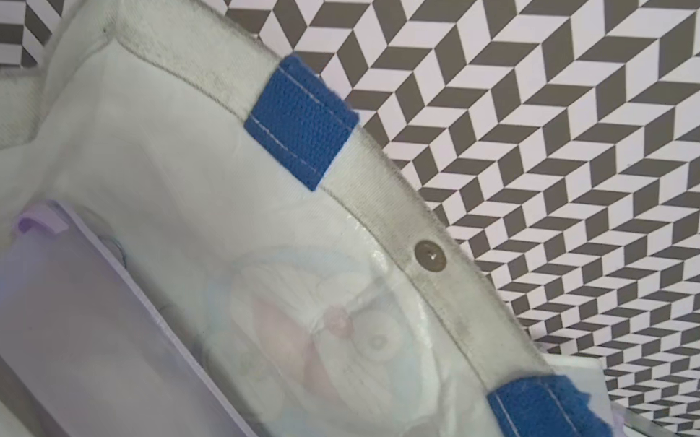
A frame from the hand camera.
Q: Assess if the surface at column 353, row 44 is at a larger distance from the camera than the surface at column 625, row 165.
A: No
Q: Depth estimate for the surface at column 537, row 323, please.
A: Roughly 55.0cm.
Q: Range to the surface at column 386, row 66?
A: Depth: 33.4cm.
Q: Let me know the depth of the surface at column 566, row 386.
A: The depth is 18.9cm.
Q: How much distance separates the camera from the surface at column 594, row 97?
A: I'd estimate 34.9cm.
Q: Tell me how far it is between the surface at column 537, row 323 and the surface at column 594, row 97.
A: I get 26.9cm.
